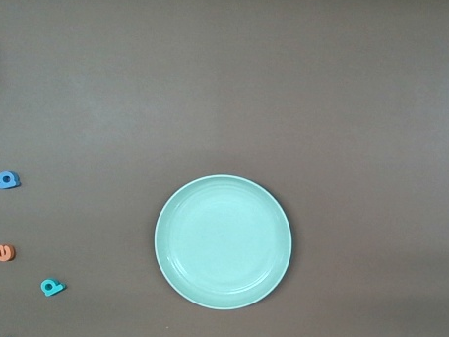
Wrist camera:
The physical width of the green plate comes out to 19.9 centimetres.
